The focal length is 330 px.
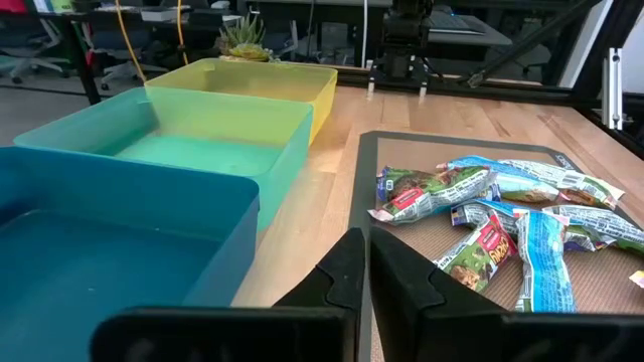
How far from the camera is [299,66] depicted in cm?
57.5

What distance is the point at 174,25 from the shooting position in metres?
1.849

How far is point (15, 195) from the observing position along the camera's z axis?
0.997 ft

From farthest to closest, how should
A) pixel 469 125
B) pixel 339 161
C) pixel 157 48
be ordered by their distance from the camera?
pixel 157 48
pixel 469 125
pixel 339 161

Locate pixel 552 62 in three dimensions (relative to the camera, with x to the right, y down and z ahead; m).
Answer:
(0.512, -0.274, 0.724)

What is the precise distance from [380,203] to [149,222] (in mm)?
229

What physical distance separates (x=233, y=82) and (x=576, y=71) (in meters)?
0.701

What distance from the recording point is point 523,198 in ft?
1.154

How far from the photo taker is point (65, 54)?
3.499 metres

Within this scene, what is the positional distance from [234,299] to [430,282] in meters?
0.209

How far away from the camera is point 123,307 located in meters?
0.233

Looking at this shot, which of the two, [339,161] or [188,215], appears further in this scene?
[339,161]

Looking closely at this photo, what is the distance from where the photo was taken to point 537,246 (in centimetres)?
26.1

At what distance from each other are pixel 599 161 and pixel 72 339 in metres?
0.617

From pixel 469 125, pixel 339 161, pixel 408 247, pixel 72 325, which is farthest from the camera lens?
pixel 469 125

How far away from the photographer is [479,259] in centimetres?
25.3

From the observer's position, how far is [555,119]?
590mm

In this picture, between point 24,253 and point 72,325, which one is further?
point 24,253

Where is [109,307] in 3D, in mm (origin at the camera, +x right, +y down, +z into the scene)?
(-155, 88, 232)

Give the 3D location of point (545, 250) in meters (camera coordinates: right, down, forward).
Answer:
(0.176, 0.053, 0.258)

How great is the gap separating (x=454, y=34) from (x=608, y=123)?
1.691ft

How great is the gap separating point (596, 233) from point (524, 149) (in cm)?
21.3
